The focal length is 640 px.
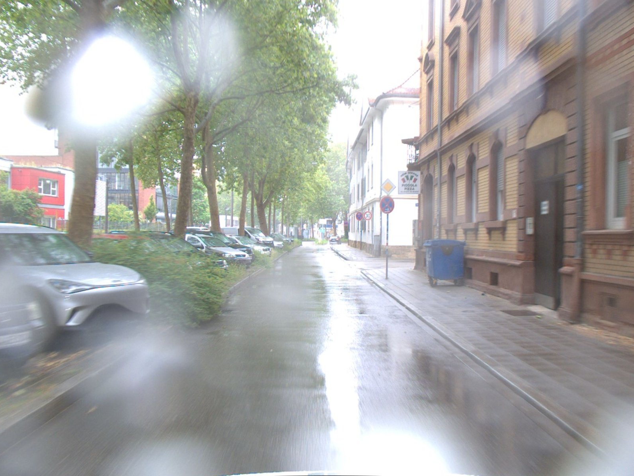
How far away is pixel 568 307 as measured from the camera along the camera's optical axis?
11.0 meters

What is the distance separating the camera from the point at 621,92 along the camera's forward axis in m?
9.71

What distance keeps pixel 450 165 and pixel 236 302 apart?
383 inches

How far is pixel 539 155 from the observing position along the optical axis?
13.4 meters

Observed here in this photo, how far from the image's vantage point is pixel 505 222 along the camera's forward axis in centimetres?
1502

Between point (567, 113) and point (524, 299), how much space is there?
155 inches

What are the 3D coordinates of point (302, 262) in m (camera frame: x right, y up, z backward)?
(-0.48, -0.81, -22.33)

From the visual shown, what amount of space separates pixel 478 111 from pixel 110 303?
12.6 meters

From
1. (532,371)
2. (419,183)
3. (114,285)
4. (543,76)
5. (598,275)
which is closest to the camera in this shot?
(532,371)

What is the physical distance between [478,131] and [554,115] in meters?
5.55

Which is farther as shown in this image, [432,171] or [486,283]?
[432,171]

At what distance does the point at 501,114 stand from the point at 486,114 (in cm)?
149

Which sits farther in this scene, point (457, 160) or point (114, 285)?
point (457, 160)

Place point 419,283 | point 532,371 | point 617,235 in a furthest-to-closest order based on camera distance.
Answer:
point 419,283 → point 617,235 → point 532,371

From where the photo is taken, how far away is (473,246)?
18195 millimetres

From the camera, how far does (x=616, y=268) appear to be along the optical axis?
9603 mm

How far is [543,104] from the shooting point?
484 inches

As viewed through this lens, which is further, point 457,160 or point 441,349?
point 457,160

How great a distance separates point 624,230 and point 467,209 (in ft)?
31.7

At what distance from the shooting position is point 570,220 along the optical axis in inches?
517

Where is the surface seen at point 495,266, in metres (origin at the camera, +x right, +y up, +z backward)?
(4.43, -0.67, -15.81)

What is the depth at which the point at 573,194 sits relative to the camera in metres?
11.0

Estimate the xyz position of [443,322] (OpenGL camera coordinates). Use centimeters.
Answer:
(218, -139, -1101)
